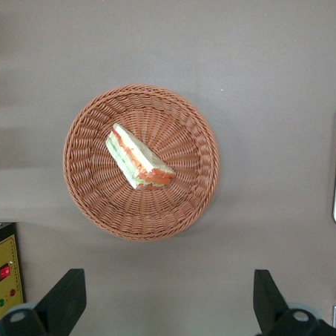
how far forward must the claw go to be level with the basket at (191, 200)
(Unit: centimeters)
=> 41.0
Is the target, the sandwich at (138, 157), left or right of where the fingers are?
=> left
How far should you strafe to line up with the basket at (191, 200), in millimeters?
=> right by 11
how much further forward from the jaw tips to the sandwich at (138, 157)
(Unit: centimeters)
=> 33.1
